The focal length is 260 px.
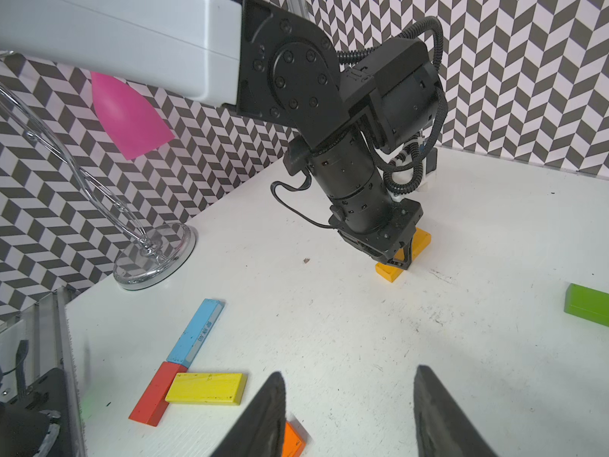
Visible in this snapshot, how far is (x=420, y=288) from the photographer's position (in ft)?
1.02

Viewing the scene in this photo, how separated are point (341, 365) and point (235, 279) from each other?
0.21 metres

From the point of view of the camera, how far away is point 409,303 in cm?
30.1

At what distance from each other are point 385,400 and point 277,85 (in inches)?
10.69

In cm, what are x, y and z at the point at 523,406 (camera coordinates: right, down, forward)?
(19.4, 14.7, 20.4)

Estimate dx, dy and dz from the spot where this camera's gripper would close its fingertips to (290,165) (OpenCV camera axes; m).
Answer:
(-0.025, -0.105, 0.138)

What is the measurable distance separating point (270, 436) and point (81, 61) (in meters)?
0.18

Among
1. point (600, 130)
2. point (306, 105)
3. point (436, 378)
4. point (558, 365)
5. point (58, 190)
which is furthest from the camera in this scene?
point (58, 190)

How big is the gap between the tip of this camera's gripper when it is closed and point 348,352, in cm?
20.9

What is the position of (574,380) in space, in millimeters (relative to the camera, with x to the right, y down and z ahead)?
(245, 128, 205)

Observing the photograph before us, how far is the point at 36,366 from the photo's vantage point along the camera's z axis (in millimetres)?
403

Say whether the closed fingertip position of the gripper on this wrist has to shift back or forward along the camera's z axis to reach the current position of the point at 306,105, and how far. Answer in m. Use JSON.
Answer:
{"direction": "forward", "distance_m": 0.097}

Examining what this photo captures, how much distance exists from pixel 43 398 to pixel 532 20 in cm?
78.4

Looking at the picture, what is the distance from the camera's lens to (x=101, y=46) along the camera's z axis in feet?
0.47

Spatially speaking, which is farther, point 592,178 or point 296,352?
point 592,178

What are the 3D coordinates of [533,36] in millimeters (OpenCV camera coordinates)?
(317, -248, 332)

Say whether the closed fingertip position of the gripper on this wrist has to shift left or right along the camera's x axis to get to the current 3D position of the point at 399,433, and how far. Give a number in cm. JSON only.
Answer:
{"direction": "right", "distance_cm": 7.1}

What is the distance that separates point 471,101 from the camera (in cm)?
42.9

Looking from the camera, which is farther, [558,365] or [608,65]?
[608,65]

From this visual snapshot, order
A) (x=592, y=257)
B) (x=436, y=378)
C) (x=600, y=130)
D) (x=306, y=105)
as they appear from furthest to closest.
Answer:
(x=600, y=130)
(x=592, y=257)
(x=306, y=105)
(x=436, y=378)

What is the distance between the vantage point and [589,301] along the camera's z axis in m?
0.23

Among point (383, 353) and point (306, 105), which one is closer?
point (306, 105)

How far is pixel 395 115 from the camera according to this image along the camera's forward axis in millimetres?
215

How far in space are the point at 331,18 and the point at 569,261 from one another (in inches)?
23.95

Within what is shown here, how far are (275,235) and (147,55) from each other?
327mm

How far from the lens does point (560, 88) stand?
33.5 centimetres

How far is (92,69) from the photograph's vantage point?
0.488 feet
